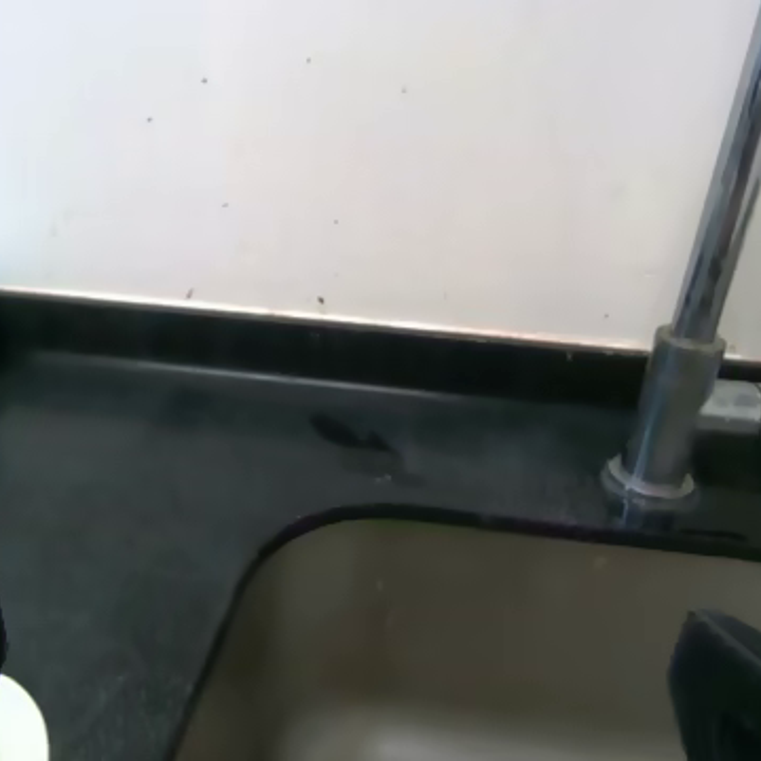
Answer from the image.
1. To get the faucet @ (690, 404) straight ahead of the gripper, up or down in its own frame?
down
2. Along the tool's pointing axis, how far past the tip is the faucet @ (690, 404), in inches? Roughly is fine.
roughly 11 in
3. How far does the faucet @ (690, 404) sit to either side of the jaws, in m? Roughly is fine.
right 0.19 m
